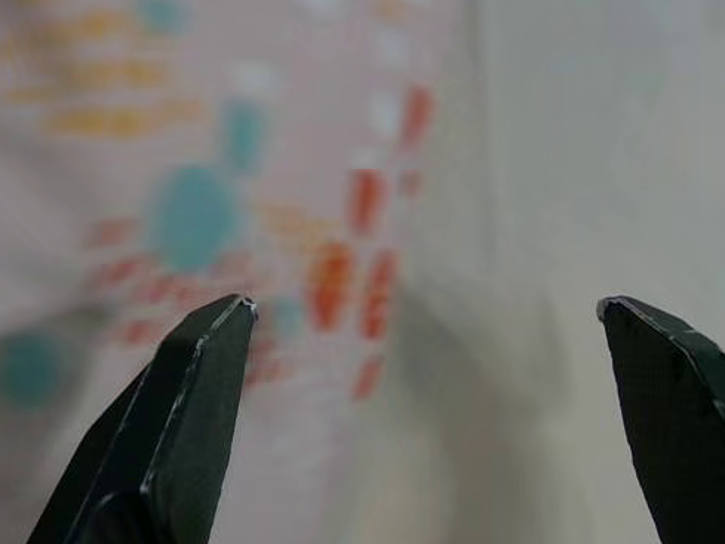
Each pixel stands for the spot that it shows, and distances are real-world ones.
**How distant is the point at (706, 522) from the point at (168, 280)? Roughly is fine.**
0.11 m

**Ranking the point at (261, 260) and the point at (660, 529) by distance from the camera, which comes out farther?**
the point at (261, 260)

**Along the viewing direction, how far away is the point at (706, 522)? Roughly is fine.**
0.08 m

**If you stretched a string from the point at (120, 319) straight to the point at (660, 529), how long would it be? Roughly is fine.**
0.11 m

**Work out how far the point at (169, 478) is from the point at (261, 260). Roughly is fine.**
0.08 m

